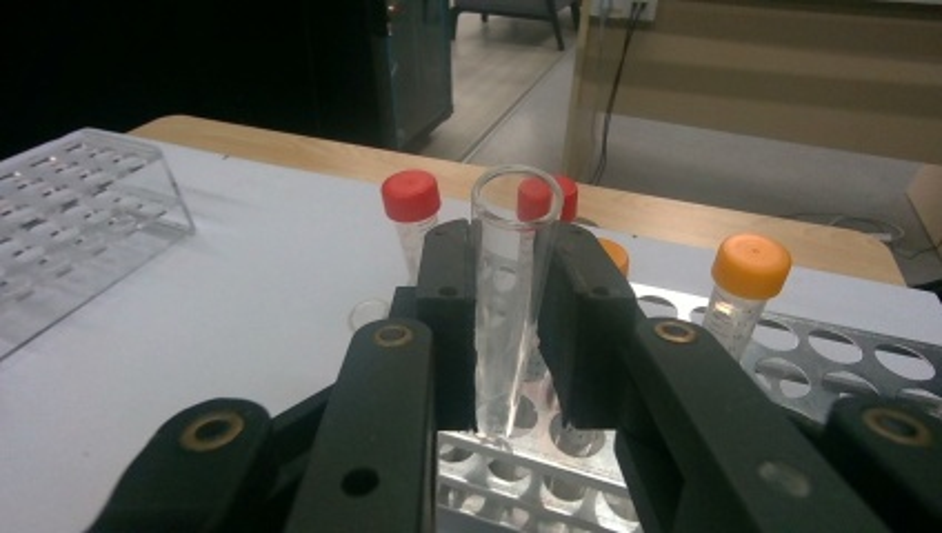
Does dragging the orange cap located at x=754, y=260 leftward take it away from the middle of the image?
no

If the camera were pointing due south, would the orange cap located at x=754, y=260 be west or east of the red cap located at x=409, y=187?
west

